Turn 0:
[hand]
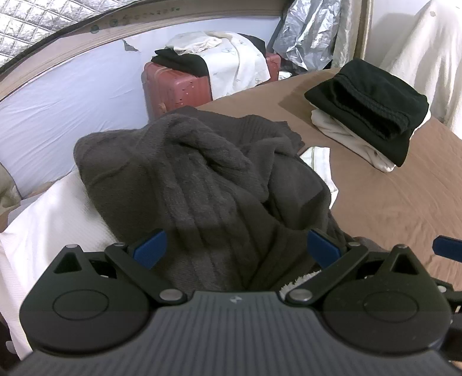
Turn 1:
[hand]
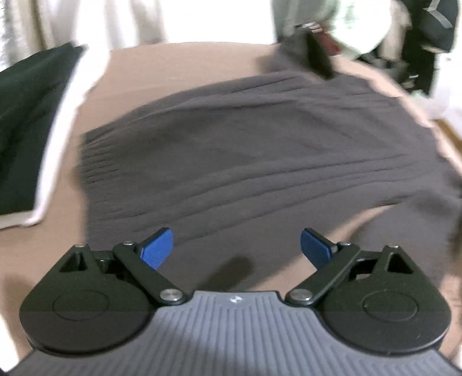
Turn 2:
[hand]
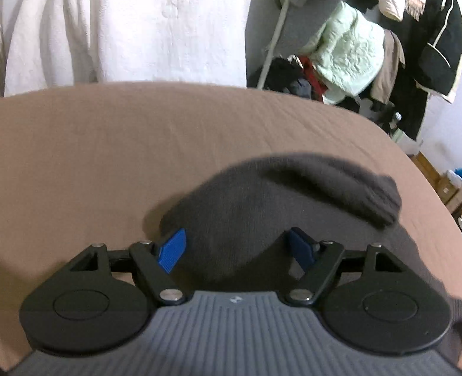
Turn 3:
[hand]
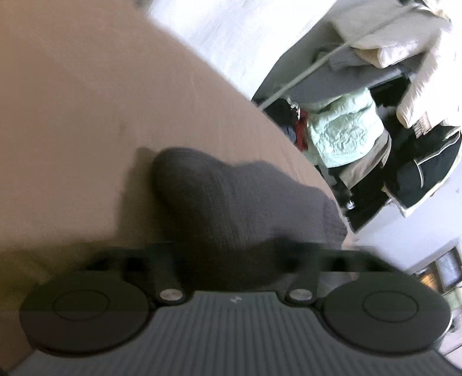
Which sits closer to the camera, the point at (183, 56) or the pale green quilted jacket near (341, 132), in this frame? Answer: the point at (183, 56)
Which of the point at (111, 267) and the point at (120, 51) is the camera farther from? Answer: the point at (120, 51)
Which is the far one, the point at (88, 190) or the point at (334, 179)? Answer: the point at (334, 179)
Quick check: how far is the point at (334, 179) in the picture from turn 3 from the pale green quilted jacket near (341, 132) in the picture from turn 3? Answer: ~374 millimeters
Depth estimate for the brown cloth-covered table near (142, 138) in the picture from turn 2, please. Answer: ~307 millimeters
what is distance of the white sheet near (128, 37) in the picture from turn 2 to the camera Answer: ~423 millimeters
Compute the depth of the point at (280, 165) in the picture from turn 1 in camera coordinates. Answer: ~256 millimeters
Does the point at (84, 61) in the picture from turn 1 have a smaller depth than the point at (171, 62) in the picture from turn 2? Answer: yes
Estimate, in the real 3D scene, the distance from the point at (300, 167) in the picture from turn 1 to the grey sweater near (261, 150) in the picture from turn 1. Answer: ~52 millimeters
